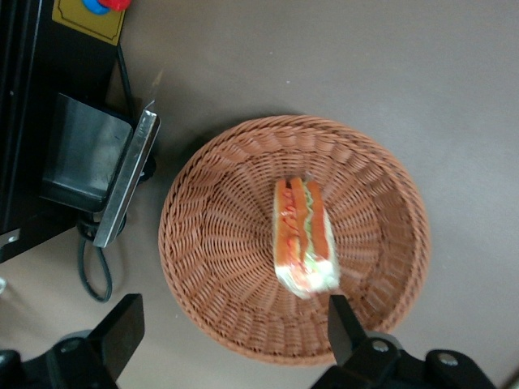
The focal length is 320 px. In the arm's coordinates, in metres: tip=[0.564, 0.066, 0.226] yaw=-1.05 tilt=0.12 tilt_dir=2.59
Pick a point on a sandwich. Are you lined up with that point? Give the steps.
Sandwich: at (303, 234)
Going straight down, the gripper lands at: (268, 204)
Offset right in the picture ≈ 0.038 m
Offset up in the picture ≈ -0.007 m
Picture right, in the arm's axes = (cos(yaw), sin(yaw)) = (cos(-1.05), sin(-1.05)) = (0.498, -0.867)
Picture up, in the arm's axes = (-sin(yaw), cos(yaw)) = (0.867, 0.498)
Move = offset right × picture right + offset up × picture up = 0.038 × (0.498, -0.867) + (-0.007) × (0.867, 0.498) = (0.013, -0.036) m
New position = tip + move = (0.564, 0.066) + (0.013, -0.036) = (0.577, 0.030) m
Distance to move = √(0.013² + (-0.036)²) = 0.038 m
Lined up (within 0.02 m)? 0.038 ≥ 0.02, so no
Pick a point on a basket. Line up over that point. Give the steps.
Basket: at (218, 251)
Going straight down, the gripper lands at: (268, 204)
Offset right in the picture ≈ -0.065 m
Offset up in the picture ≈ -0.064 m
Picture right, in the arm's axes = (cos(yaw), sin(yaw)) = (cos(-1.05), sin(-1.05)) = (0.498, -0.867)
Picture up, in the arm's axes = (-sin(yaw), cos(yaw)) = (0.867, 0.498)
Move = offset right × picture right + offset up × picture up = -0.065 × (0.498, -0.867) + (-0.064) × (0.867, 0.498) = (-0.088, 0.024) m
New position = tip + move = (0.564, 0.066) + (-0.088, 0.024) = (0.476, 0.090) m
Distance to move = √((-0.088)² + 0.024²) = 0.091 m
Lined up before moving (within 0.02 m)? 0.091 ≥ 0.02, so no
